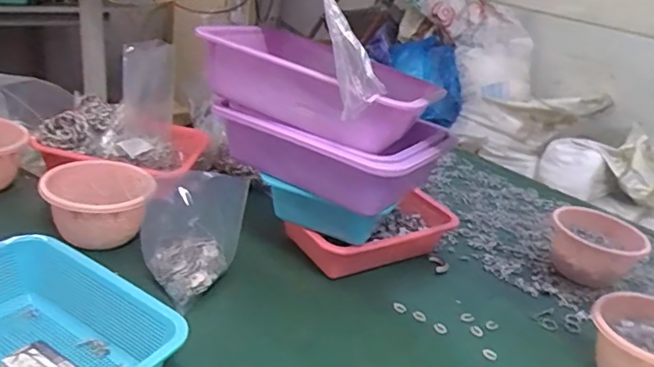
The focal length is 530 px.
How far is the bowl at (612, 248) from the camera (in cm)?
90.1
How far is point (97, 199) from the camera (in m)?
0.717
